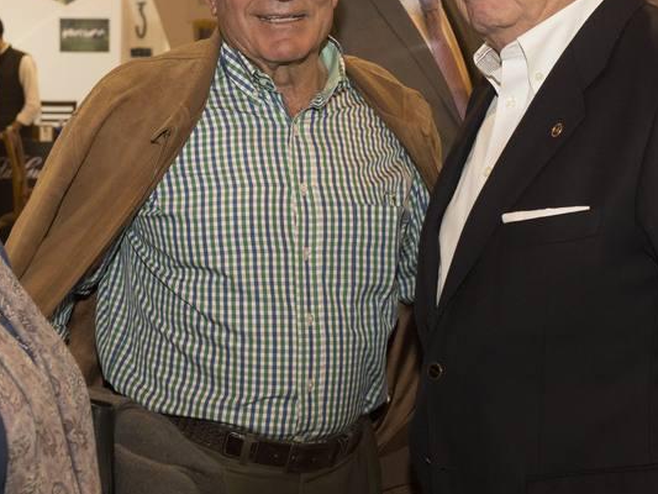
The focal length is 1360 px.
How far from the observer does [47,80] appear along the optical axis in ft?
39.3

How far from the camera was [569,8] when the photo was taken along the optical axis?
1.73 meters

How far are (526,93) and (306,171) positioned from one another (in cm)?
46

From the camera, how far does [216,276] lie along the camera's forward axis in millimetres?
2064

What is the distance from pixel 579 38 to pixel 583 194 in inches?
8.2

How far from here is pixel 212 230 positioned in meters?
2.07

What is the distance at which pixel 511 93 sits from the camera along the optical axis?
180 cm

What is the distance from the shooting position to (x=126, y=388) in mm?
2151

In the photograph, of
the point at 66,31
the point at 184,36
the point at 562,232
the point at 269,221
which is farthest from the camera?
the point at 66,31

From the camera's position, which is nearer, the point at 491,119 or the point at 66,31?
the point at 491,119

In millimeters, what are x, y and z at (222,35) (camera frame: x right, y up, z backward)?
(-173, 345, -2194)

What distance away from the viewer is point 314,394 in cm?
208

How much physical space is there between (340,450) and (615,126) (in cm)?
79

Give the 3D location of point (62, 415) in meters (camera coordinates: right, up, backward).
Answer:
(-0.31, -0.20, -1.59)

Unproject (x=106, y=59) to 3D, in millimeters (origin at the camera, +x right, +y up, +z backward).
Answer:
(-1991, 1676, -12026)

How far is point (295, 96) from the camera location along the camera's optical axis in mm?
2197

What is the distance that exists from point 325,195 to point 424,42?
0.64m

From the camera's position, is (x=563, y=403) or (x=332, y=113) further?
(x=332, y=113)

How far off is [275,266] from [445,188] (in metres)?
0.32

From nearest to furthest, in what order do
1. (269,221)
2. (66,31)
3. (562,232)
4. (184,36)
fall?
1. (562,232)
2. (269,221)
3. (184,36)
4. (66,31)

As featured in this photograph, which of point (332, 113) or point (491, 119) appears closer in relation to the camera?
point (491, 119)

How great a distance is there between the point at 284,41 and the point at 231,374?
1.71ft

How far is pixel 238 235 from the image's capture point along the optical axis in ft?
6.76
